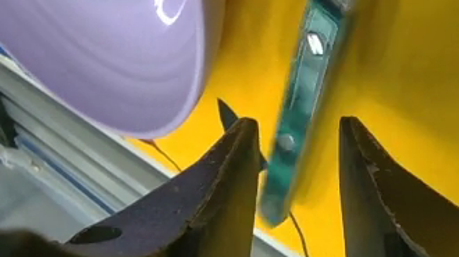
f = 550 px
The separation between the fingertips and the spoon handle measures 1.3 in.
